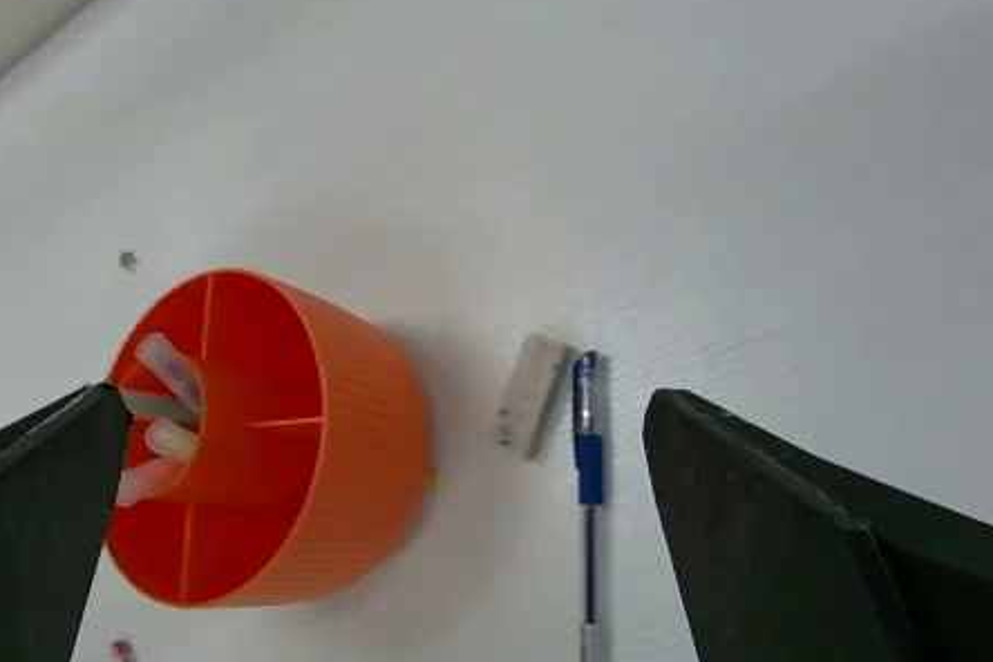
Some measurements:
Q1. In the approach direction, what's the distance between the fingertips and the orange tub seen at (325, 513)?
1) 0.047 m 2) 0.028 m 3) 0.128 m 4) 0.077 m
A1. 4

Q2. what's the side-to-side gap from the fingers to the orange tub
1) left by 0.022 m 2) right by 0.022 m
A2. 1

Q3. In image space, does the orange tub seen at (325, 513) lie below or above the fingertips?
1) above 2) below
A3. 2

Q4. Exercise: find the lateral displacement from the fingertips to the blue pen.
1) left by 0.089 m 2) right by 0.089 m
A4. 2

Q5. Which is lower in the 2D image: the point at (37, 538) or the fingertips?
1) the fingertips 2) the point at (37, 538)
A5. 2

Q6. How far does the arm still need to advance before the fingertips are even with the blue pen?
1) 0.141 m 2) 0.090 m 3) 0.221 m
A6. 1

